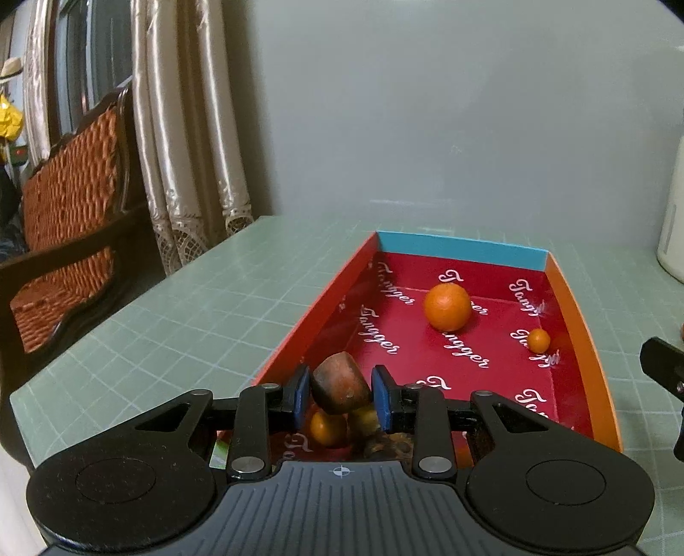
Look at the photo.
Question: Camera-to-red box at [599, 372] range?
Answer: 4.7 inches, roughly.

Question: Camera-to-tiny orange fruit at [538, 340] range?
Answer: 8.1 inches, roughly.

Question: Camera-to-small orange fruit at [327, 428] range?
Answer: 6.2 inches, roughly.

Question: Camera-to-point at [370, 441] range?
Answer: 5.2 inches, roughly.

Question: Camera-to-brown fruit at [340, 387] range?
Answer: 5.1 inches, roughly.

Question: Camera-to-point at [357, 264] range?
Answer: 10.1 inches, roughly.

